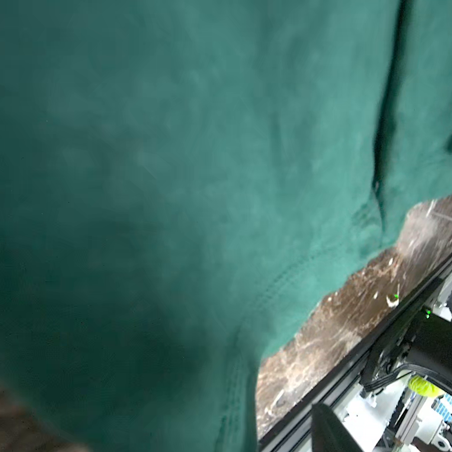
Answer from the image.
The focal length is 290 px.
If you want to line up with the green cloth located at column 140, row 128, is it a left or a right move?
Left
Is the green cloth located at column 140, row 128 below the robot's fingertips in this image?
No
